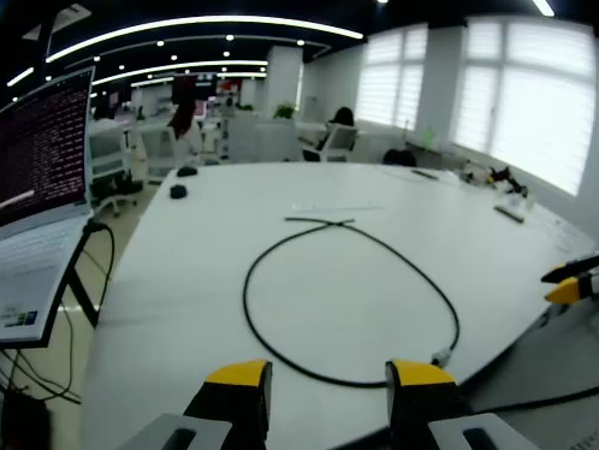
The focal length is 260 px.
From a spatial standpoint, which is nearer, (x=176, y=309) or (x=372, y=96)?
(x=176, y=309)

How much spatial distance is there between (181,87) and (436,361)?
3396 mm

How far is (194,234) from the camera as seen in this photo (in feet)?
1.859

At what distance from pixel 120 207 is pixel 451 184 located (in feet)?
11.657

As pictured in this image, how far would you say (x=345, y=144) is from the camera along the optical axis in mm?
2472

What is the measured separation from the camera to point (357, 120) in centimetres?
394.4

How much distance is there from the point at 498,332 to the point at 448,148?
261.5 cm

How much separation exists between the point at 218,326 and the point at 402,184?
0.988 m

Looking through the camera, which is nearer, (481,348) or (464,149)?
(481,348)

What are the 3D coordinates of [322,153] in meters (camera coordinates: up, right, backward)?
(0.685, 0.212, -2.355)

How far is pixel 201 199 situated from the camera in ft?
2.510

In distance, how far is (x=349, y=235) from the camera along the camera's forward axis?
0.598 metres

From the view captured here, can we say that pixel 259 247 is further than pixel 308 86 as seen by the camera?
No

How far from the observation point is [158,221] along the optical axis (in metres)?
0.613

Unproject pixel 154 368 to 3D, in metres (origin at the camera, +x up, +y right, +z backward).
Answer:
(-0.177, -0.194, -0.251)

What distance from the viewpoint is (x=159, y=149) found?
6.686ft

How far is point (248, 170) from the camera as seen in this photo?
3.537 feet
